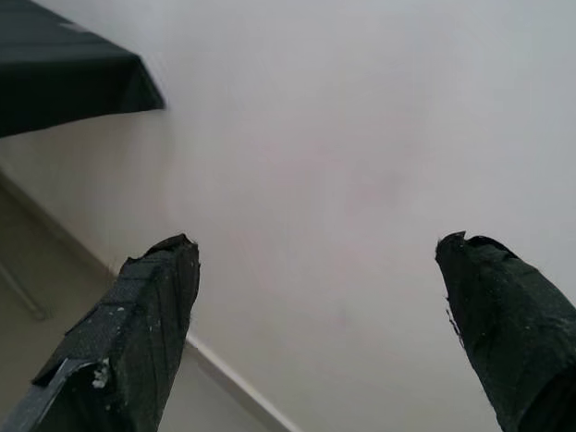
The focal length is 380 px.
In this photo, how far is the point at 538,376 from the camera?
2.53 inches

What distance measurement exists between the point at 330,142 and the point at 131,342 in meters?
0.428

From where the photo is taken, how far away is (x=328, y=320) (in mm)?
590

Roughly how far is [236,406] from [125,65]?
2.390ft

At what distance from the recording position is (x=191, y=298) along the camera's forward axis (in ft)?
0.335

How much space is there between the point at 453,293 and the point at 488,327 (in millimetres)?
17

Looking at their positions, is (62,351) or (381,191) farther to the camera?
(381,191)

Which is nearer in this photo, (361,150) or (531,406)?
(531,406)

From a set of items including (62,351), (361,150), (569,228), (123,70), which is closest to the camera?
(62,351)

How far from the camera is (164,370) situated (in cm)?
7.9

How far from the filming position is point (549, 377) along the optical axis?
0.062 metres

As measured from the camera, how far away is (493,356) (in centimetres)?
7.7

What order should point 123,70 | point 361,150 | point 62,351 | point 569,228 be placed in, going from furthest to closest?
point 123,70 → point 361,150 → point 569,228 → point 62,351

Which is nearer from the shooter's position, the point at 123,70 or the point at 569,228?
the point at 569,228

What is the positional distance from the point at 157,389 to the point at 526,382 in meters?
0.070

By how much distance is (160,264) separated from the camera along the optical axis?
0.274ft

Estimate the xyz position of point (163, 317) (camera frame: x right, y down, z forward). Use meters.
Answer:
(-0.026, 0.021, 0.078)

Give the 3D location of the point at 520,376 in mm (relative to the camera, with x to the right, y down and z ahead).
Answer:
(43, 30, 69)

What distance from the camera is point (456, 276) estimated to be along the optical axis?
0.094 meters

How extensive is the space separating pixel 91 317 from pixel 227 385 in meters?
0.878

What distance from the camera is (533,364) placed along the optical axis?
0.065m

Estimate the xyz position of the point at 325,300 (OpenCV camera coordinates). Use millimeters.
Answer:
(59, 129, 577)

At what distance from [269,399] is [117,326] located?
32.49 inches
